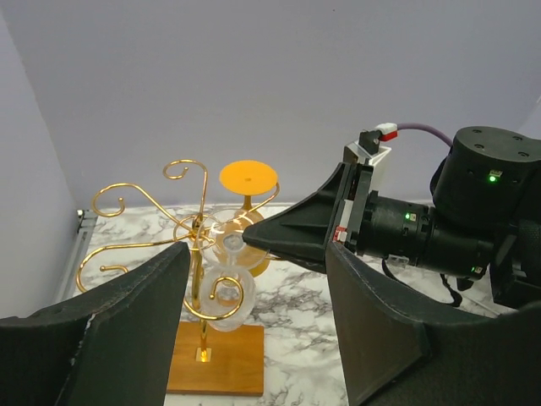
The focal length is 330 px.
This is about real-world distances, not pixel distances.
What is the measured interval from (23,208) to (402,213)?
62.9 centimetres

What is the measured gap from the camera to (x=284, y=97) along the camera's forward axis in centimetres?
73.4

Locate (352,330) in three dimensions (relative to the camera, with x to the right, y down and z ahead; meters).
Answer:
(0.025, 0.039, 0.103)

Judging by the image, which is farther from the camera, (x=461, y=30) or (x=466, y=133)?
(x=461, y=30)

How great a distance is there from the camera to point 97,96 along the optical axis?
0.66 metres

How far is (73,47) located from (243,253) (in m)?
0.55

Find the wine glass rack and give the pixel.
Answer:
(196, 231)

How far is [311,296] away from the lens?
719mm

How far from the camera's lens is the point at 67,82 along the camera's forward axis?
2.081 ft

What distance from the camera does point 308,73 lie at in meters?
0.70

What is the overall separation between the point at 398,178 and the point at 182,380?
2.526 ft

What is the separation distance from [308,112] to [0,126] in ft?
1.91

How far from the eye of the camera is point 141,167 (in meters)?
0.79

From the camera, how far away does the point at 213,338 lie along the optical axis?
23.63 inches

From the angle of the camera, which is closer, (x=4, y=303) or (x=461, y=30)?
(x=4, y=303)

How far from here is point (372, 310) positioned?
0.08 metres

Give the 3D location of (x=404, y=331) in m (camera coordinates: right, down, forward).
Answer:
(0.025, 0.024, 0.063)

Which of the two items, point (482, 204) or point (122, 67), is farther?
point (122, 67)
